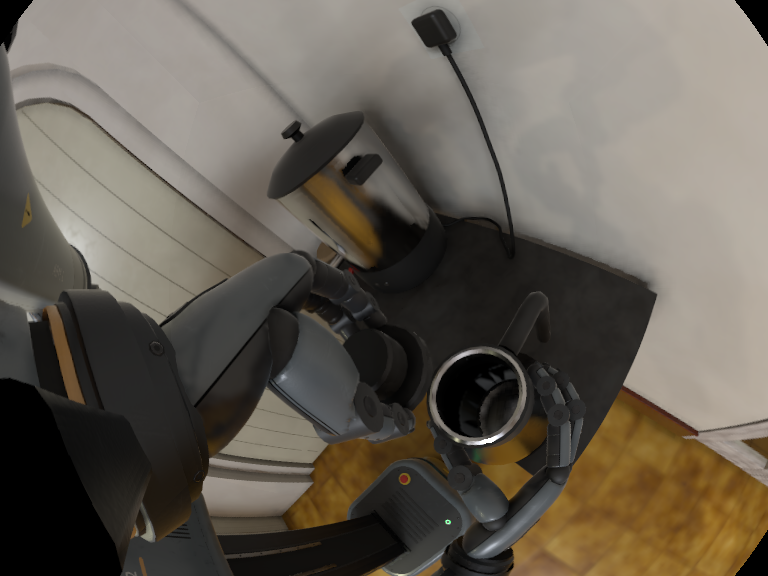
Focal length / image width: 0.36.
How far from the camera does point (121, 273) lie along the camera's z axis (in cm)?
51.3

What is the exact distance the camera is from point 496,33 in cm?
16.8

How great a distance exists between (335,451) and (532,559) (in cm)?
114.7

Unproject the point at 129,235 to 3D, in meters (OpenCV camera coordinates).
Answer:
(-0.685, -0.141, 0.500)

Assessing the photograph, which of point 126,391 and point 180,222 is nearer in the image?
point 126,391

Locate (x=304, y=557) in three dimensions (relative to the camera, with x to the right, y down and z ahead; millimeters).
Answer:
(-209, 708, 446)

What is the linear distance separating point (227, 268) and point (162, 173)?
1.129ft

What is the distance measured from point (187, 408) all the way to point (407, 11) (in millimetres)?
372

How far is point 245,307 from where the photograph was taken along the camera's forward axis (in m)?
0.072

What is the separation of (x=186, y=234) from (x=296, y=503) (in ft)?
5.247

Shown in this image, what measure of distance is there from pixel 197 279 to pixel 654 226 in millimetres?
998

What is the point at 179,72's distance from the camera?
363 mm

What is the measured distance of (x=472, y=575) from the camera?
118 mm

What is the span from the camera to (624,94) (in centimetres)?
13.1

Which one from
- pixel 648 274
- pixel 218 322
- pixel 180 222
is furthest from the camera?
pixel 180 222

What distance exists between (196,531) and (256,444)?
92.6 centimetres

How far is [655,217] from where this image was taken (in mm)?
203

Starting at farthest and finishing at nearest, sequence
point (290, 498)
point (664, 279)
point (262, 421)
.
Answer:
point (290, 498) > point (262, 421) > point (664, 279)

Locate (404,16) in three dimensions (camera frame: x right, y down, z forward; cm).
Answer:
(2.3, -31.0, 20.1)

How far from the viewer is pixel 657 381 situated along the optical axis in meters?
0.441

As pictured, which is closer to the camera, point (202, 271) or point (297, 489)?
point (202, 271)

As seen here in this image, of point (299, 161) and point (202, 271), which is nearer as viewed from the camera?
point (299, 161)

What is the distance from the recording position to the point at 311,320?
92mm
